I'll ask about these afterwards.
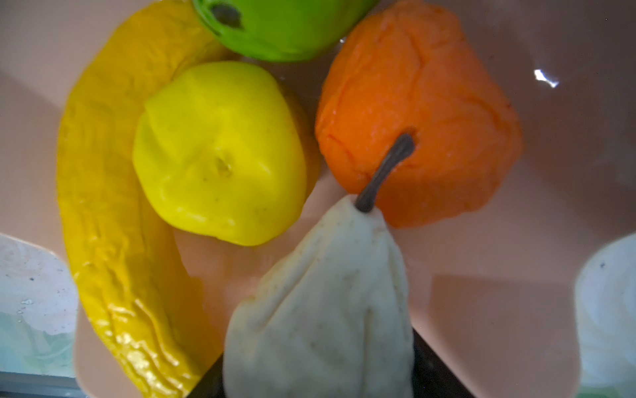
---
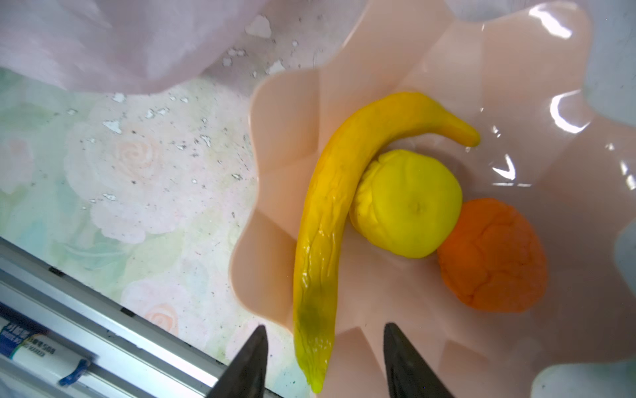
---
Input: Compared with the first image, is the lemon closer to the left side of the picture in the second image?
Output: No.
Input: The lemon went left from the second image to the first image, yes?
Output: Yes.
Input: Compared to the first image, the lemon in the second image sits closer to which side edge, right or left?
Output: Right.
